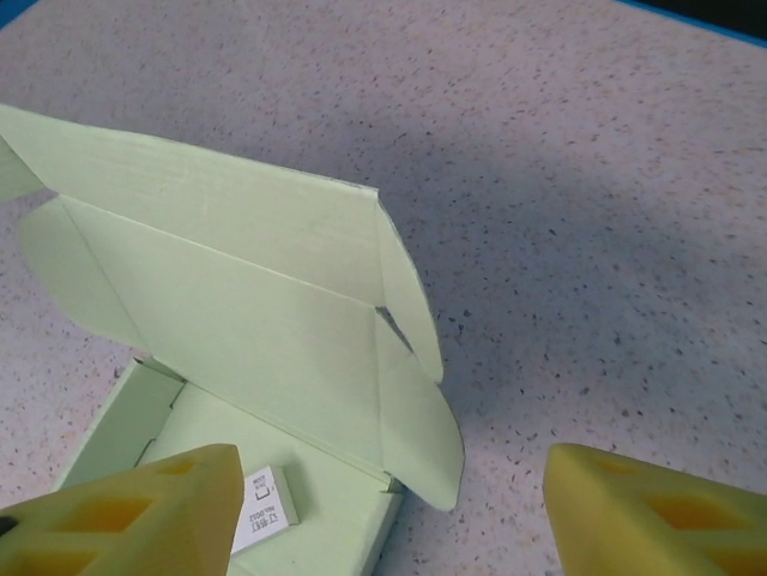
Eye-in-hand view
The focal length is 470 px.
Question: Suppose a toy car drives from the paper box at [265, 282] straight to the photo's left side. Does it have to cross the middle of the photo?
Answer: no

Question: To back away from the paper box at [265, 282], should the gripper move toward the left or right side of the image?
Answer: right

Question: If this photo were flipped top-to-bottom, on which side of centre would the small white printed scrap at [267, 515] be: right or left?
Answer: left

